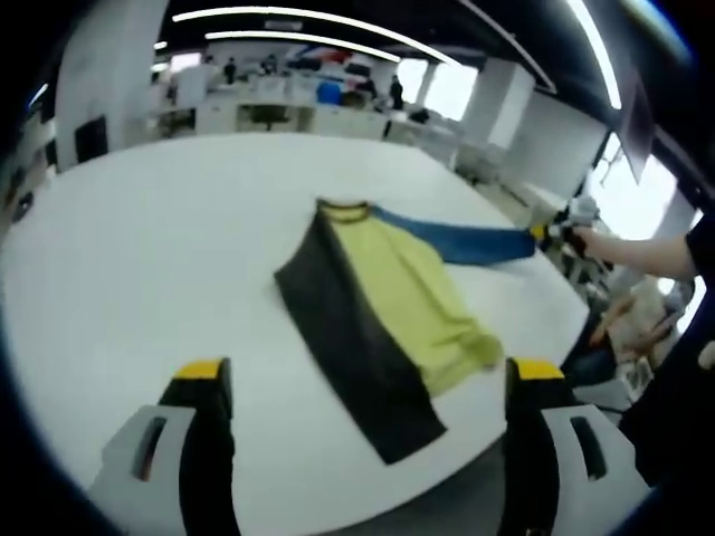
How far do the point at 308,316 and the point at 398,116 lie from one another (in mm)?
3005

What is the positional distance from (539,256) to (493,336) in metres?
0.564

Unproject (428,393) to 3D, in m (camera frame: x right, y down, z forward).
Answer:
(0.075, 0.161, 0.251)

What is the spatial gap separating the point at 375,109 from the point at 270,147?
2183mm

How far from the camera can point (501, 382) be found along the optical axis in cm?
29.3

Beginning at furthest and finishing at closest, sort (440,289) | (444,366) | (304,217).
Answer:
(304,217) → (440,289) → (444,366)

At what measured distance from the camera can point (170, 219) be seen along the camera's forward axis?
356 millimetres

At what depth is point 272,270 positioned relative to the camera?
0.348 m

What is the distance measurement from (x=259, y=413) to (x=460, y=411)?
24.6 cm

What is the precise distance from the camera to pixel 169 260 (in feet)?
0.960

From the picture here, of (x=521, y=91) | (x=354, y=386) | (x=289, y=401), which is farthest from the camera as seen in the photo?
(x=521, y=91)

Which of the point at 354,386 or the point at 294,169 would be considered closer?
the point at 354,386

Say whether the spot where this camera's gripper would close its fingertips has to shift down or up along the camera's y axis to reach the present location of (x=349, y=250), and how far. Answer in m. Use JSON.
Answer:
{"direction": "up", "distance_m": 0.069}

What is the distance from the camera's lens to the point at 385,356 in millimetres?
274

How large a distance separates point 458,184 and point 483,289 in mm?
638

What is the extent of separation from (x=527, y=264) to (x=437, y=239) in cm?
33.3

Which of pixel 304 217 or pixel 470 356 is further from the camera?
pixel 304 217

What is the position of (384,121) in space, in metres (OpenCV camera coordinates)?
(0.199, -1.546, 2.296)

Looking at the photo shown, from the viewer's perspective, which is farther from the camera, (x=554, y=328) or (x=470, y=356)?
(x=554, y=328)

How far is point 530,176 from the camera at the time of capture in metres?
3.934

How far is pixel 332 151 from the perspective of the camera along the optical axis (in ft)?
2.720

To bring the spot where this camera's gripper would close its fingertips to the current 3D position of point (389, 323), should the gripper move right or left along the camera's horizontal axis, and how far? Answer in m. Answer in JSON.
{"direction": "right", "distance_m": 0.034}

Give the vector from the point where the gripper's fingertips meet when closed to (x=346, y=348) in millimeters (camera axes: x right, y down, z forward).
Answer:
(-21, 55, 148)

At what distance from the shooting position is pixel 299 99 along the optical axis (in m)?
1.925

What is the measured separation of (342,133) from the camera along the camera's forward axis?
2221mm

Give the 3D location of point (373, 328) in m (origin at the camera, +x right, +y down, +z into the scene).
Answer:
(0.009, 0.089, 0.305)

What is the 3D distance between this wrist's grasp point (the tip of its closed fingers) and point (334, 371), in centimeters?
15.3
